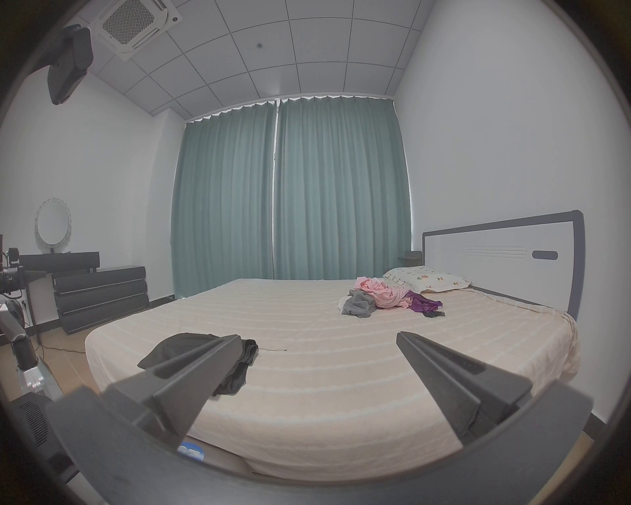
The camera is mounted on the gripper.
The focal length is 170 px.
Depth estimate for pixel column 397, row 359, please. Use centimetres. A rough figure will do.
40 centimetres.
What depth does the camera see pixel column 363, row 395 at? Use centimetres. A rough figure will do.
29 centimetres.
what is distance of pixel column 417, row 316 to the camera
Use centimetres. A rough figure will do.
67 centimetres.
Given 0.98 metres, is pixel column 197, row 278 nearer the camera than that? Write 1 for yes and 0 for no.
0
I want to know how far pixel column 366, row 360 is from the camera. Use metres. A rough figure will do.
0.42 metres.
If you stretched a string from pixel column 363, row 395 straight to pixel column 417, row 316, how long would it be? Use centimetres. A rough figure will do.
53 centimetres.
